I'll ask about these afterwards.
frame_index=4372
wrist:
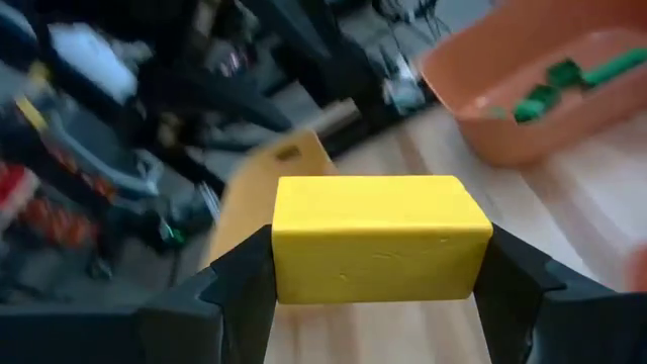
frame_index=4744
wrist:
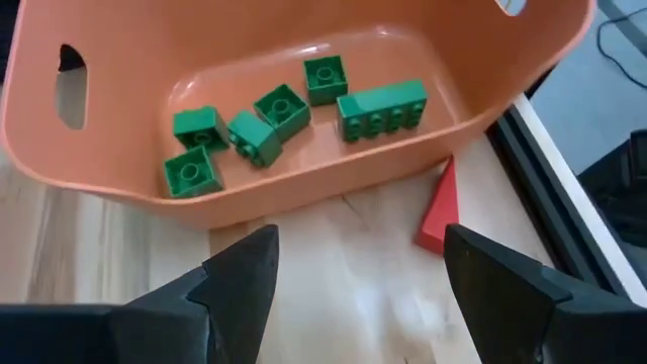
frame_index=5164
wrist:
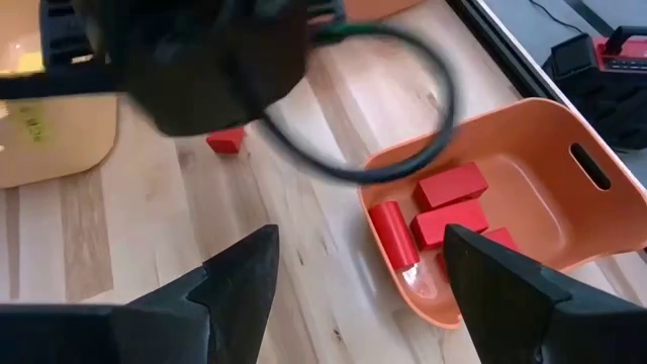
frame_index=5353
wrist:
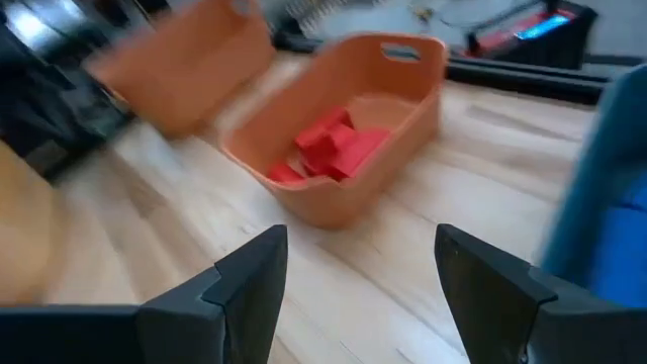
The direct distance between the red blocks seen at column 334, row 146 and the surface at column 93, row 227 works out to 36.5 cm.
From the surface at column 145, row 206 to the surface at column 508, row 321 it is 45.9 cm.
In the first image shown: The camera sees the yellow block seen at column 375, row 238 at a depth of 8.9 cm.
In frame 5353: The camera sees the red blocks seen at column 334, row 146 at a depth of 31.8 cm.
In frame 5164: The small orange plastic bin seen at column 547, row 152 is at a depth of 32.3 cm.
